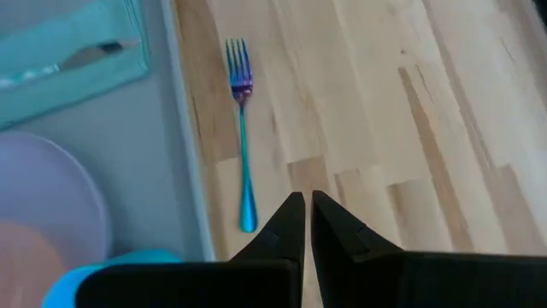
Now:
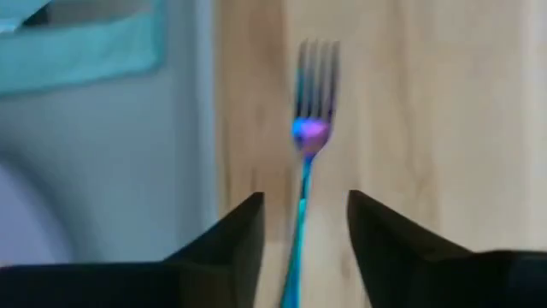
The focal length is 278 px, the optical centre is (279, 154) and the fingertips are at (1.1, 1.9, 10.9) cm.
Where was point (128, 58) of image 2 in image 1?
[131, 71]
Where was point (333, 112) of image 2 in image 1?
[251, 78]
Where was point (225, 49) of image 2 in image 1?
[185, 55]
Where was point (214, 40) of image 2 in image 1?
[178, 48]
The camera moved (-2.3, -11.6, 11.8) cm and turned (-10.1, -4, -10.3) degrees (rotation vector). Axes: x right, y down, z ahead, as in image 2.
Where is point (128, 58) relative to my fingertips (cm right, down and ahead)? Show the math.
Match in image 1: (131, 71)
Lens distortion: small
With the camera's turn undone = (131, 71) rotated by (10.1, 4, 10.3) degrees = (167, -7)
Shift in y = -7 - 58 = -65 px
Pixels from centre = -7 - 154 = -161 px
Depth = (focal length * move down - pixels from centre * move ahead) / shift = (278 * (-11.6) - (-161) * 11.8) / (-65) = (-3224.8 - (-1899.8)) / (-65) = -1325 / (-65) = 20.4 cm
Right of the camera = (x - centre x) * depth / focal length = (128 - 279) * 20.4 / 278 = -11.1 cm
Down from the camera = (y - centre y) * depth / focal length = (58 - 154) * 20.4 / 278 = -7.0 cm
From the fingertips = (right, down, depth) - fingertips = (-11.1, -7.0, 20.4) - (1.1, 1.9, 10.9) = (-12.2, -8.9, 9.5) cm
If I closed now, would that point be between the fingertips? no
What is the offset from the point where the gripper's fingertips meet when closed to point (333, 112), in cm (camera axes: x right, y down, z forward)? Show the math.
Match in image 1: (251, 78)
Lens distortion: small
With the camera's turn undone = (251, 78) rotated by (10.1, 4, 10.3) degrees = (289, 20)
Shift in y = 20 - 112 = -92 px
Pixels from centre = 20 - 154 = -134 px
Depth = (focal length * move down - pixels from centre * move ahead) / shift = (278 * (-11.6) - (-134) * 11.8) / (-92) = (-3224.8 - (-1581.2)) / (-92) = -1643.6 / (-92) = 17.9 cm
Right of the camera = (x - centre x) * depth / focal length = (333 - 279) * 17.9 / 278 = 3.5 cm
Down from the camera = (y - centre y) * depth / focal length = (112 - 154) * 17.9 / 278 = -2.7 cm
From the fingertips = (right, down, depth) - fingertips = (3.5, -2.7, 17.9) - (1.1, 1.9, 10.9) = (2.4, -4.6, 7.0) cm
If I closed now, would that point be between the fingertips? no
